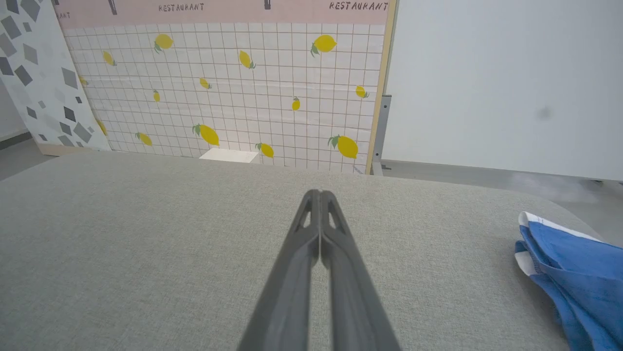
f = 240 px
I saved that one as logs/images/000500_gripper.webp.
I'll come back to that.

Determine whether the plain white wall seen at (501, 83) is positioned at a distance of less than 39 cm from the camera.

no

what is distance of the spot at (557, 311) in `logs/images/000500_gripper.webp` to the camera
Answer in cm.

20.9 cm

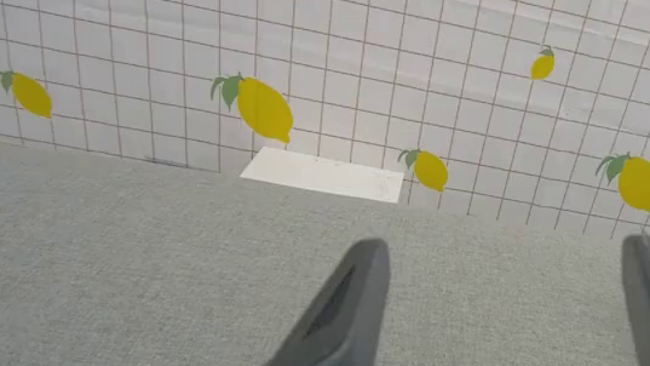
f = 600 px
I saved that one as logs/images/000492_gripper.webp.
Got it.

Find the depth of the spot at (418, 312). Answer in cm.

29.9 cm

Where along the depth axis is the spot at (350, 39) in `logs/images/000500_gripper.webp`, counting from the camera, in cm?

75.7 cm

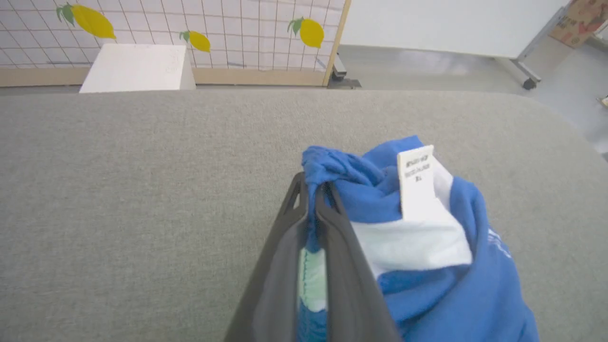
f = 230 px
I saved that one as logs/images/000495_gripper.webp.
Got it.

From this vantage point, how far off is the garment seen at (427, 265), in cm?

10.0 cm

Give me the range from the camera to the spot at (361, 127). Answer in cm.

28.2 cm

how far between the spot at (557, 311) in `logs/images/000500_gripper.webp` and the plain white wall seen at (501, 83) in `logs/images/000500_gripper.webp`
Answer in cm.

93.4 cm

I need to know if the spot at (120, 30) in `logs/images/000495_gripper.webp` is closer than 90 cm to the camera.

yes

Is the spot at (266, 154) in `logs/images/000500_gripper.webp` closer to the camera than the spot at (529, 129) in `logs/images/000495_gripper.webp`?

no

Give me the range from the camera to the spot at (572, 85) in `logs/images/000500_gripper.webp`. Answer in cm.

82.2 cm

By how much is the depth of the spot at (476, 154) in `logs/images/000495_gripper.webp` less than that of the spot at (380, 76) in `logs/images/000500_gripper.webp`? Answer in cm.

50.4 cm

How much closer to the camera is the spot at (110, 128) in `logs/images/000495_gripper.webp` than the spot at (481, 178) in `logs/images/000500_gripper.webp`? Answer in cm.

84.7 cm

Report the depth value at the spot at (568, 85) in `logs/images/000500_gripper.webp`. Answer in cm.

82.5 cm

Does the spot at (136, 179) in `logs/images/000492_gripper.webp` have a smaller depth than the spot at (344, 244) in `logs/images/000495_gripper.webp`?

no

